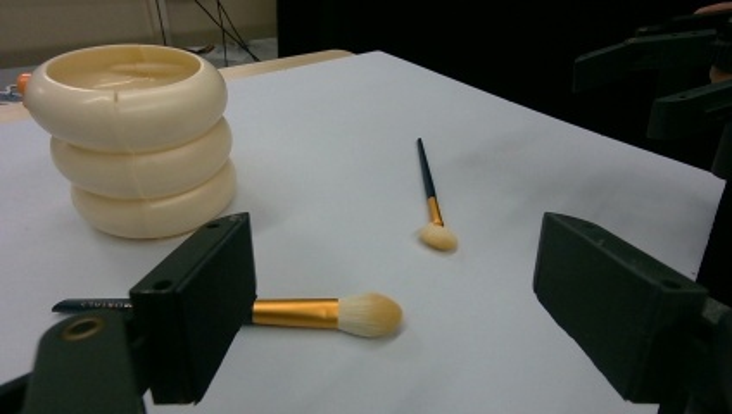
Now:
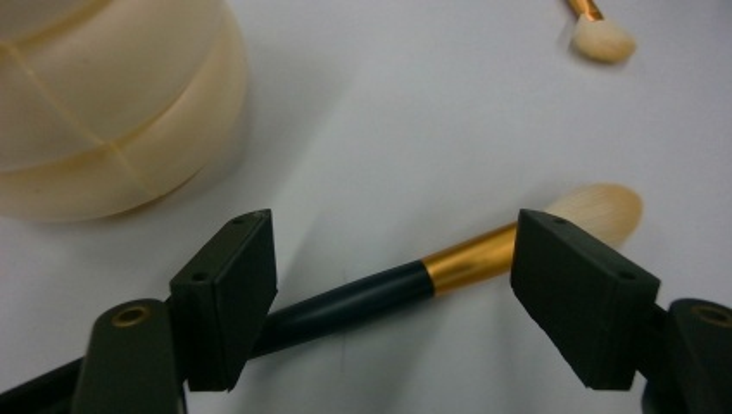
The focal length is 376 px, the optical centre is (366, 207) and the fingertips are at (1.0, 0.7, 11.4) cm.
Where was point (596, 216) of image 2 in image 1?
[357, 305]
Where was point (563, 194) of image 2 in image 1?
[357, 292]
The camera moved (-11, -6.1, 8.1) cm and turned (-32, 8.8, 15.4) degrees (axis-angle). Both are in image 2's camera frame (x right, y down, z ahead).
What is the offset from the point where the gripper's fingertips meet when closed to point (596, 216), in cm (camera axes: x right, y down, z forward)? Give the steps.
In image 1: (357, 305)
Lens distortion: small
With the camera's turn undone = (357, 305) rotated by (32, -8.8, -15.4) degrees = (295, 98)
Parallax in x = 295 - 596 = -301 px
Pixels from centre = 295 - 366 = -71 px
Depth = (focal length * move right - pixels from centre * move ahead) / parallax = (376 * (-11) - (-71) * 8.1) / (-301) = (-4136 - (-575.1)) / (-301) = -3560.9 / (-301) = 11.8 cm
Right of the camera = (x - centre x) * depth / focal length = (596 - 366) * 11.8 / 376 = 7.2 cm
Down from the camera = (y - centre y) * depth / focal length = (216 - 207) * 11.8 / 376 = 0.3 cm
From the fingertips = (right, down, depth) - fingertips = (7.2, 0.3, 11.8) - (1.0, 0.7, 11.4) = (6.2, -0.4, 0.4) cm
Between the fingers? no
